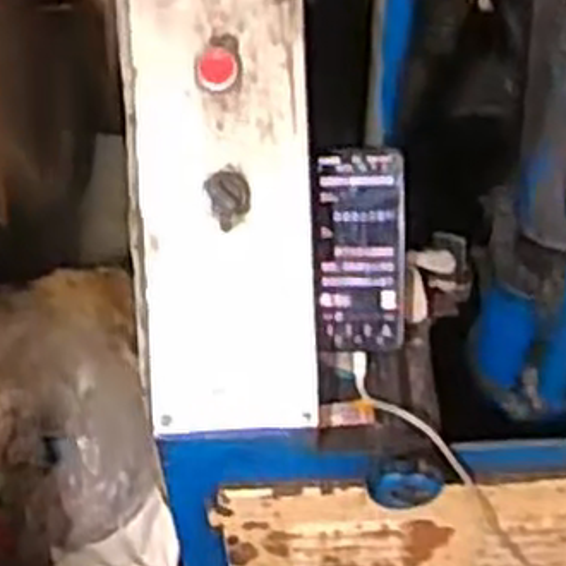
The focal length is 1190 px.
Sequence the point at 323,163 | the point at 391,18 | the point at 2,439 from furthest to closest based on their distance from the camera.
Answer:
the point at 2,439, the point at 323,163, the point at 391,18

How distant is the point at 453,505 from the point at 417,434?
0.390 feet

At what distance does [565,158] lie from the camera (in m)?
0.868

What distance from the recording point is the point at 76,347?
4.156 ft

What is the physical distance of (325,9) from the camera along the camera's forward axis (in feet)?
3.586

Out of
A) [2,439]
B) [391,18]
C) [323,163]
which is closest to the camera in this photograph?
[391,18]

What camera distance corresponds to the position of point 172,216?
89.3 cm

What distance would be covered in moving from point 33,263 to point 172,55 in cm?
63.1

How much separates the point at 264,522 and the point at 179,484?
0.322ft

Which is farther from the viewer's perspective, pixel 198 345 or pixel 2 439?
pixel 2 439

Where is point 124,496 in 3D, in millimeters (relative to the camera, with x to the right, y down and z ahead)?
(-152, 203, 1118)

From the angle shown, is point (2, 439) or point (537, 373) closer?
point (537, 373)

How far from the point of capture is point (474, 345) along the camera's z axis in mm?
1098

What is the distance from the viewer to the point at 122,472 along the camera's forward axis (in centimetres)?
111.7

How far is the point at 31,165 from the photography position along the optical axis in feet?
4.727

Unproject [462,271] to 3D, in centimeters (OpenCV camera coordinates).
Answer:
(15.1, -0.9, 101.2)

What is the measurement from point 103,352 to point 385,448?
0.431m

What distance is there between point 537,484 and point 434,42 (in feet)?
1.674

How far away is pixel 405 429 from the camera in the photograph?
3.021 feet

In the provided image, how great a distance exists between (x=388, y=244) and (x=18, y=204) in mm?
633

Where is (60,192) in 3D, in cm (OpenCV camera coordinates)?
(-27.3, -10.9, 148.2)

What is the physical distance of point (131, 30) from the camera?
0.883m
